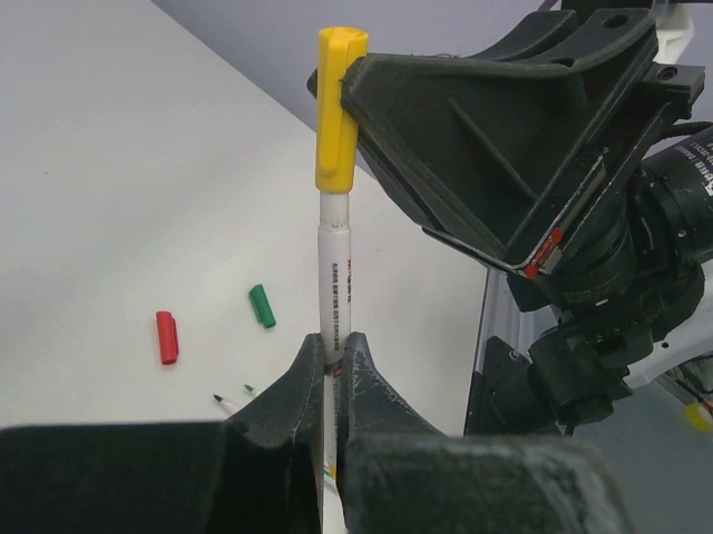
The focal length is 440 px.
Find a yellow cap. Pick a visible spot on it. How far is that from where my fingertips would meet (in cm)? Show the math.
Where the fingertips would meet: pixel (338, 343), depth ~ 14.8 cm
Yellow cap: pixel (342, 45), depth ~ 10.2 cm
Ahead = object depth - fingertip depth = 10.2 - 14.8 = -4.6 cm
Right of the fingertips ~ 0.4 cm
Down from the fingertips ~ -7.9 cm
Distance = sqrt(ahead**2 + right**2 + down**2) = sqrt((-4.6)**2 + 0.4**2 + (-7.9)**2) = 9.2 cm
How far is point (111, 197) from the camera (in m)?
0.382
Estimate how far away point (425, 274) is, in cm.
58.1
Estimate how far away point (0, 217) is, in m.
0.319
